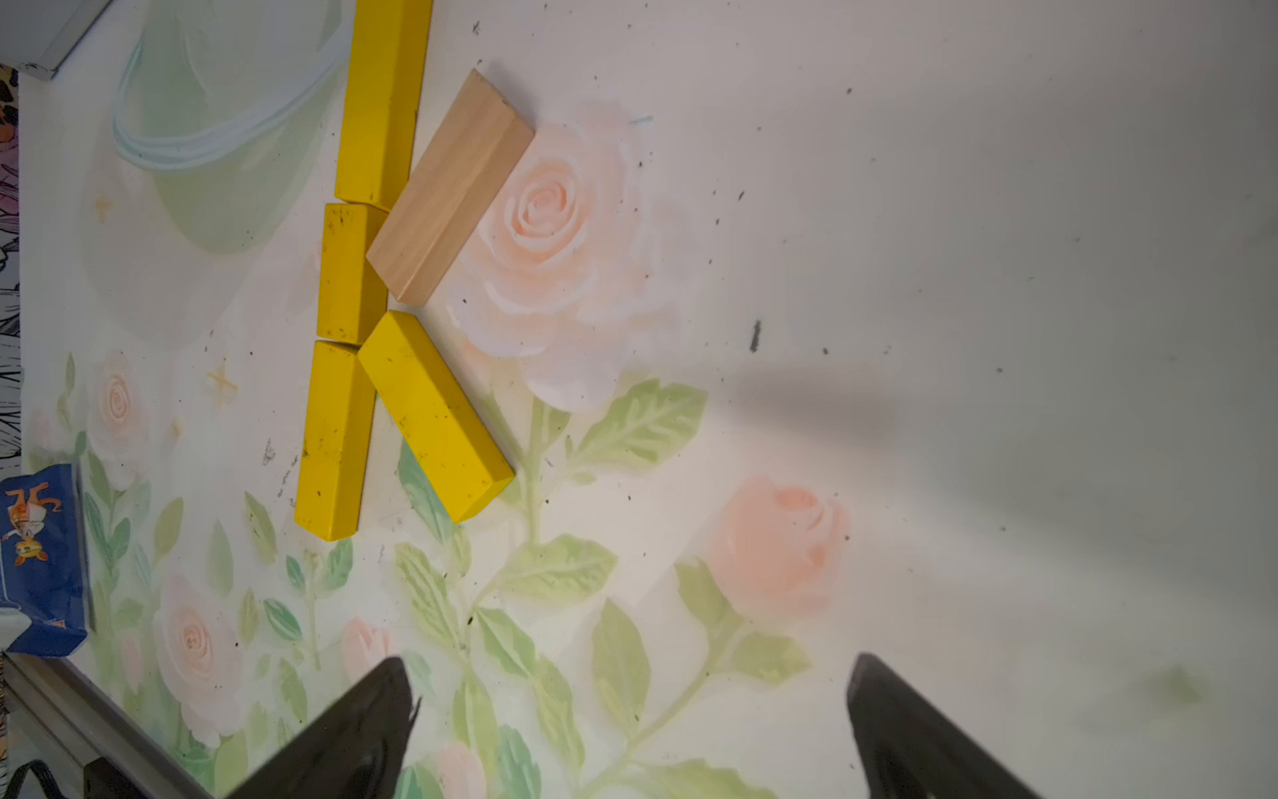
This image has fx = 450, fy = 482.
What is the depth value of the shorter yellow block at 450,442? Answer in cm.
The shorter yellow block at 450,442 sits about 19.2 cm away.

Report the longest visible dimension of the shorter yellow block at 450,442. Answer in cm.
About 9.3 cm, I think.

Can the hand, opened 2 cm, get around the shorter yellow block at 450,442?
no

